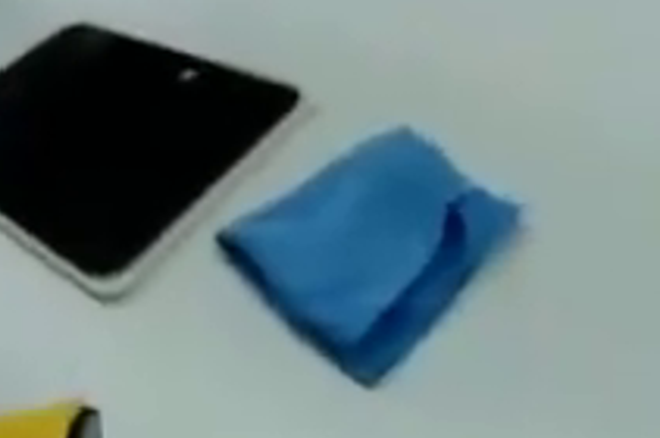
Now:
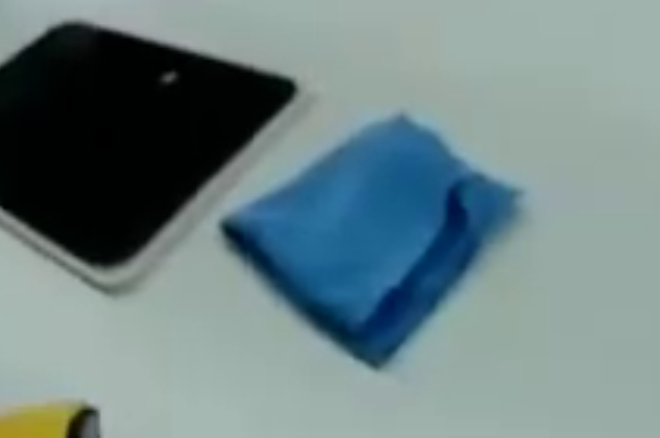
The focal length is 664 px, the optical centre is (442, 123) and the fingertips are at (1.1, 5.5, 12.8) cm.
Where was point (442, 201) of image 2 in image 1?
[441, 217]
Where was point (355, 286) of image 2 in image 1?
[349, 303]
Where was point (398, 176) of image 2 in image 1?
[398, 191]
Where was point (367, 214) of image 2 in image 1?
[365, 229]
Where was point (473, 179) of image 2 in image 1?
[474, 195]
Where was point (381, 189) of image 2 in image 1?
[379, 203]
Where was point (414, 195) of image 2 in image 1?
[413, 210]
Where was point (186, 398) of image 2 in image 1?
[180, 408]
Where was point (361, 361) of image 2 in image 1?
[353, 380]
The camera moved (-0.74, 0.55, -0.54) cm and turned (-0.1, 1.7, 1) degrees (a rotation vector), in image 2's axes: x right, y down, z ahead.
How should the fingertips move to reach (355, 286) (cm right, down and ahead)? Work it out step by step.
Match in image 1: (349, 303)
Lens distortion: small
With the camera's turn undone = (349, 303) rotated by (0.1, -1.7, -1) degrees = (332, 304)
Shift in x = 332 - 355 = -23 px
Pixels from centre = 332 - 442 = -110 px
Depth = (focal length * move right - pixels from centre * move ahead) / shift = (664 * (-0.74) - (-110) * (-0.54)) / (-23) = (-491.36 - 59.4) / (-23) = -550.76 / (-23) = 23.9 cm
Right of the camera = (x - centre x) * depth / focal length = (355 - 442) * 23.9 / 664 = -3.1 cm
Down from the camera = (y - centre y) * depth / focal length = (286 - 123) * 23.9 / 664 = 5.9 cm
Offset = (right, down, depth) - fingertips = (-3.1, 5.9, 23.9) - (1.1, 5.5, 12.8) = (-4.2, 0.4, 11.1) cm
Between the fingers? no
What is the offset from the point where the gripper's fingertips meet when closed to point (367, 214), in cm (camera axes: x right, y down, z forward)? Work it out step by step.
Match in image 1: (365, 229)
Lens distortion: small
With the camera's turn undone = (365, 229) rotated by (0.1, -1.7, -1) degrees = (347, 230)
Shift in x = 347 - 367 = -20 px
Pixels from centre = 347 - 442 = -95 px
Depth = (focal length * move right - pixels from centre * move ahead) / shift = (664 * (-0.74) - (-95) * (-0.54)) / (-20) = (-491.36 - 51.3) / (-20) = -542.66 / (-20) = 27.1 cm
Right of the camera = (x - centre x) * depth / focal length = (367 - 442) * 27.1 / 664 = -3.1 cm
Down from the camera = (y - centre y) * depth / focal length = (214 - 123) * 27.1 / 664 = 3.7 cm
Offset = (right, down, depth) - fingertips = (-3.1, 3.7, 27.1) - (1.1, 5.5, 12.8) = (-4.2, -1.8, 14.3) cm
Between the fingers? no
